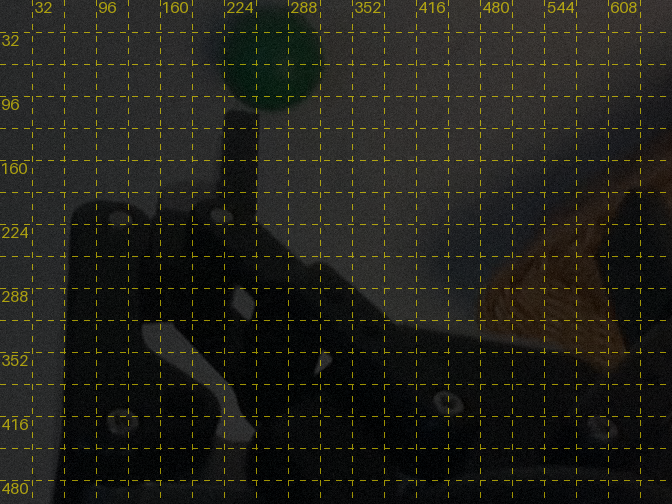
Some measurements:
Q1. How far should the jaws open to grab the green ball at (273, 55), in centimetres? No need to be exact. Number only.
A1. 4

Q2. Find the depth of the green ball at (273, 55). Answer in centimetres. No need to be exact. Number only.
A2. 45

